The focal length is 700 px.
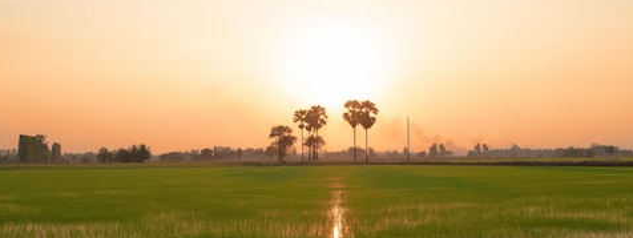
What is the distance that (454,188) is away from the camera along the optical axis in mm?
48702

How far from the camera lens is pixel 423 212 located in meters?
28.8

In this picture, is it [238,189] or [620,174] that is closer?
[238,189]

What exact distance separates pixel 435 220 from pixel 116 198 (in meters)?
22.2

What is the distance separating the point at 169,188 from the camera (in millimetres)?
53303

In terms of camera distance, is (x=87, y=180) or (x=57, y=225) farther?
(x=87, y=180)

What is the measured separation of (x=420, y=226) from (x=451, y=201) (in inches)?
479

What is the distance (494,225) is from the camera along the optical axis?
2371cm

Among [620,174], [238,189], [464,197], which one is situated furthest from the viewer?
[620,174]

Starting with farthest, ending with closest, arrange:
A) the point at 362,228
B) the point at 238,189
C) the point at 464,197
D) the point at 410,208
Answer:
the point at 238,189, the point at 464,197, the point at 410,208, the point at 362,228

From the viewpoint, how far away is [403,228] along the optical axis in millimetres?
23105

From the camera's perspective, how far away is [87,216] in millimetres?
29419

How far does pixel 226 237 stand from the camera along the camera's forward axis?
835 inches

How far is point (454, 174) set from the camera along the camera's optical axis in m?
77.7

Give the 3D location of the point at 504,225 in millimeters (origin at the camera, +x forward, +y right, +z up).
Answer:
(23671, 6439, -3640)

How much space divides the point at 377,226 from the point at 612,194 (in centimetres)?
2154

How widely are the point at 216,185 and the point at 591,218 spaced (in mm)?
36661

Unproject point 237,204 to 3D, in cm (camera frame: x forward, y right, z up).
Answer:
(3512, -396, -426)

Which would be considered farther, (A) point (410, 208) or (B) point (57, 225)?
(A) point (410, 208)

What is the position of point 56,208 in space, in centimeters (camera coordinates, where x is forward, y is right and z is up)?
(3385, -1243, -426)

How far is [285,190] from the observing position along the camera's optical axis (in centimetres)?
4836

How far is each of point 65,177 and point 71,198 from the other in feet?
137

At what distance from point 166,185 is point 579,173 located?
152ft
